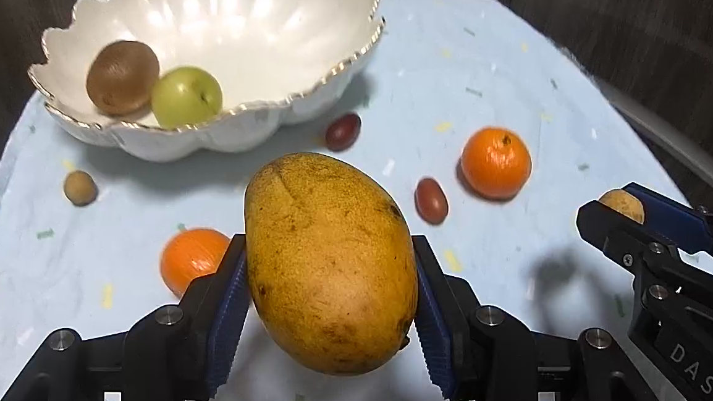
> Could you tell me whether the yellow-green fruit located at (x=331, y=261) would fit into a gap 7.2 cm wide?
Yes.
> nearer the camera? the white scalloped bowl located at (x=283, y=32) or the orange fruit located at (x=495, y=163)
The orange fruit.
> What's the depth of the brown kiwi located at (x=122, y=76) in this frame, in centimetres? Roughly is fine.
24 cm.
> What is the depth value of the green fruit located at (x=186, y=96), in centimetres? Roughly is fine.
22 cm.
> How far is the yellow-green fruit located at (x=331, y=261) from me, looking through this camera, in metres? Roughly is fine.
0.09 m.
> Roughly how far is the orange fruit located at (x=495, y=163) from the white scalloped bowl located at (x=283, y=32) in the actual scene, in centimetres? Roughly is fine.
24 cm.
